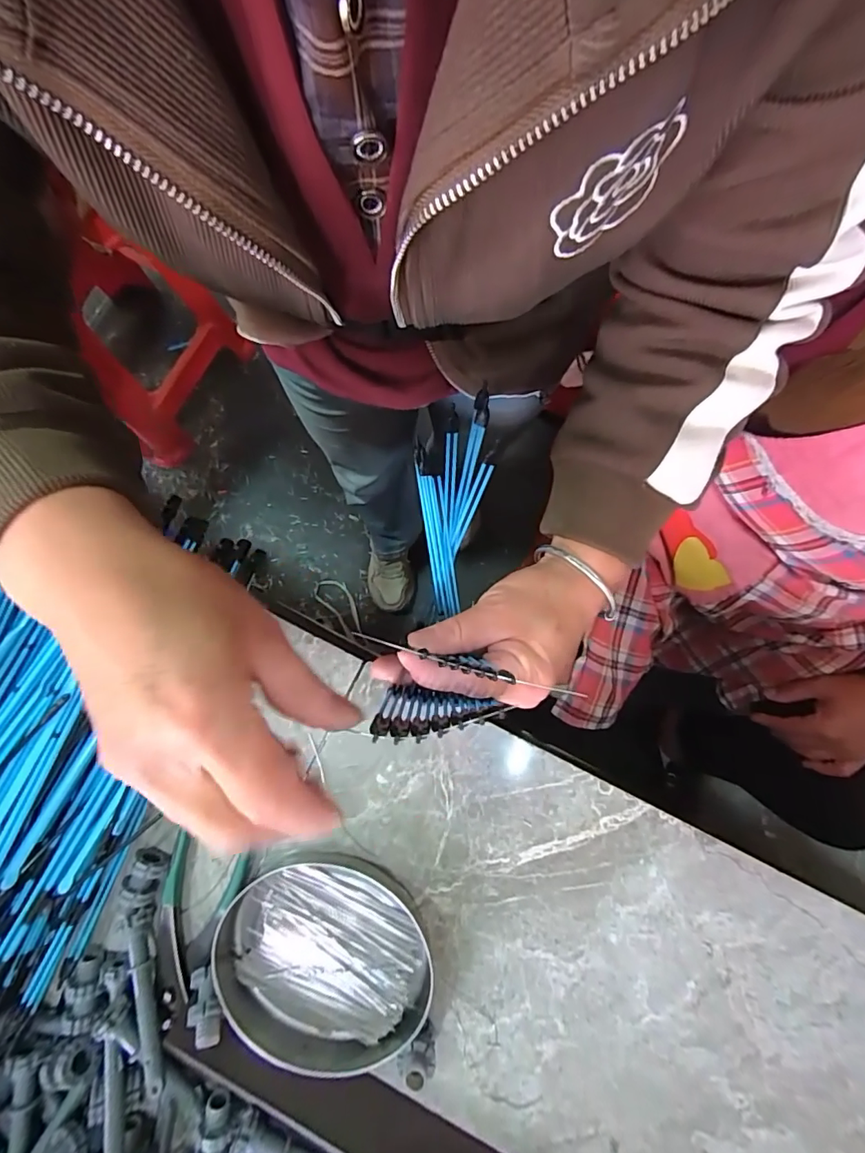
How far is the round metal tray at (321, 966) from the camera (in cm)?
31.6
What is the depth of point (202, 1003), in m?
0.295
